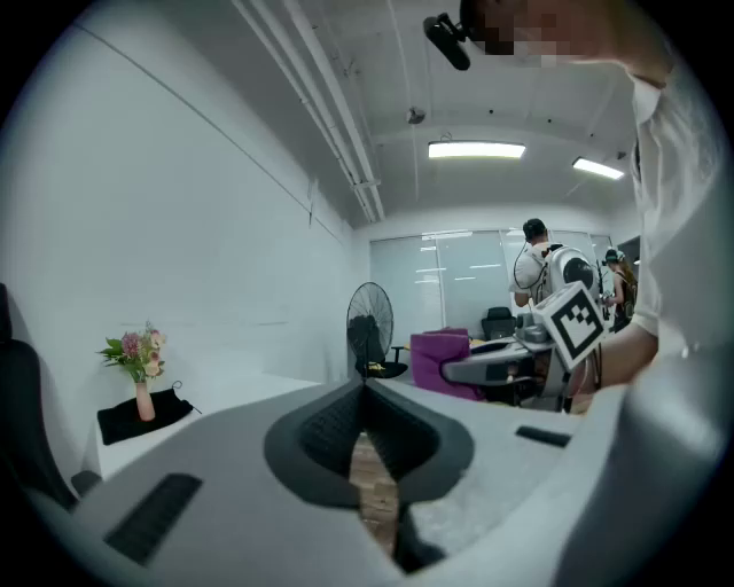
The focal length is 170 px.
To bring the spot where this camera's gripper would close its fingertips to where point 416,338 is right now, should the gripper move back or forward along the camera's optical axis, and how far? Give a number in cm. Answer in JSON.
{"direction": "forward", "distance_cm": 8.2}

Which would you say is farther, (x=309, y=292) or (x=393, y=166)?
(x=393, y=166)

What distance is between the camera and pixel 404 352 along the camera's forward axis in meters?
2.360

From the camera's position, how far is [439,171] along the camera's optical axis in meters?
2.528

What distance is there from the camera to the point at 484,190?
242.8cm

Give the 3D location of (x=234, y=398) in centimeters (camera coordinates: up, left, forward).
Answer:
(-44.8, 56.4, 56.1)

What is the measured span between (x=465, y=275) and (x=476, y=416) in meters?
2.780

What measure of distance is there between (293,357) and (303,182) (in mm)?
1611

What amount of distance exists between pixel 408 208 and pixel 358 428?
313.1 cm

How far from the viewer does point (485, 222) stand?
2.376 m

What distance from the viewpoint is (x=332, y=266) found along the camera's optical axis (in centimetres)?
203.0

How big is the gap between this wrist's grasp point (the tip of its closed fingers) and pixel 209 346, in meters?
0.945

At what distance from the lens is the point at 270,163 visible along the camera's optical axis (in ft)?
3.414

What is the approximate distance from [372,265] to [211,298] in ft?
7.603

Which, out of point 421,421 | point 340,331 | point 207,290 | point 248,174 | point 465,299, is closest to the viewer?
point 421,421

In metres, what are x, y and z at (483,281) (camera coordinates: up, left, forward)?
(0.181, -1.757, 2.331)

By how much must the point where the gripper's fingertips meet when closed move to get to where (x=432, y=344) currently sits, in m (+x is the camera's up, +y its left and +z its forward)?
(-0.004, -0.066, 0.073)

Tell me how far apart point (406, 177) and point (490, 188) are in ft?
4.995

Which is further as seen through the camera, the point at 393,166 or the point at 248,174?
the point at 393,166

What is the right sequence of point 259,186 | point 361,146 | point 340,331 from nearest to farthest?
1. point 259,186
2. point 361,146
3. point 340,331

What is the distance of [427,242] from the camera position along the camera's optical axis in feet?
8.625

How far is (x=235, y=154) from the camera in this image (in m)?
0.739

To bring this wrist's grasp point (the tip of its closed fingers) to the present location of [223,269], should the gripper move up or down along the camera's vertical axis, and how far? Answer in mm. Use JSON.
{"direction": "up", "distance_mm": 176}

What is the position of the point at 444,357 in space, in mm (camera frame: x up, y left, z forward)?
(-73, -88, 181)

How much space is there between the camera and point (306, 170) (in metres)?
1.546

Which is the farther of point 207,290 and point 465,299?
point 465,299

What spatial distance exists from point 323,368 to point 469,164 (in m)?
3.808
